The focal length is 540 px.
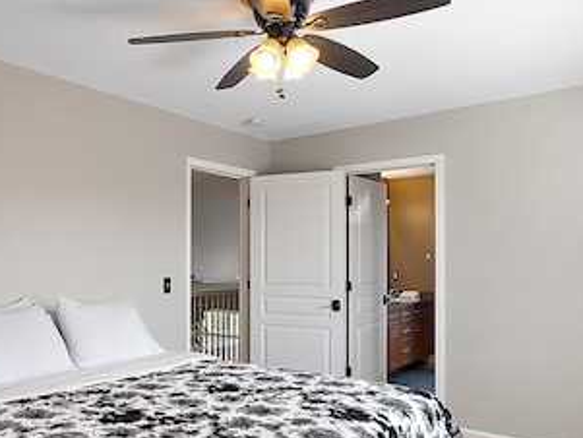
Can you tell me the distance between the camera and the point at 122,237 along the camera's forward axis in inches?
142

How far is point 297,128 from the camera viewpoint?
4.78m

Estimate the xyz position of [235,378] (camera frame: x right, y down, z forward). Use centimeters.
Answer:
(-29, 79, 258)

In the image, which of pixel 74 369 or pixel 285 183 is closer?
pixel 74 369

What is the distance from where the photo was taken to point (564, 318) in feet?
12.7

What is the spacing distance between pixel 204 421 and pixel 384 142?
10.4ft

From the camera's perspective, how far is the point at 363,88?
3.75m

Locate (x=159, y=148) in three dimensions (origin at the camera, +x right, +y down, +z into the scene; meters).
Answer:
(-1.00, -0.52, 3.97)

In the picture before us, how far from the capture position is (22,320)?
260cm

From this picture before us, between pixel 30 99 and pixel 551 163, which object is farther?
pixel 551 163

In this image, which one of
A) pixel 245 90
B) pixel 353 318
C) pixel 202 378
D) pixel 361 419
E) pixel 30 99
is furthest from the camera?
pixel 353 318

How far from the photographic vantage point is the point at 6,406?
6.40ft

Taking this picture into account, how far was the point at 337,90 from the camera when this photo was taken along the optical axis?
377 cm

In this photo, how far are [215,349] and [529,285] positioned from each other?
121 inches

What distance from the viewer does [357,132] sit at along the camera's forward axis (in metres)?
4.73

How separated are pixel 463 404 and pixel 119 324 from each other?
2583 millimetres

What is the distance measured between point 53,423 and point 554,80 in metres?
3.56

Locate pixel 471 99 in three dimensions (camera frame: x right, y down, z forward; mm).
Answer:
(1185, -797, 4141)

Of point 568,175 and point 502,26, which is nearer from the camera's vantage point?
point 502,26

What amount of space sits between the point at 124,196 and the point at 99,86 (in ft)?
2.44

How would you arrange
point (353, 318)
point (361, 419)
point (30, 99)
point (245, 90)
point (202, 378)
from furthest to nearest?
point (353, 318) > point (245, 90) > point (30, 99) > point (202, 378) > point (361, 419)

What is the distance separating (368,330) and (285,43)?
3122 millimetres

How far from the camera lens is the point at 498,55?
10.9ft
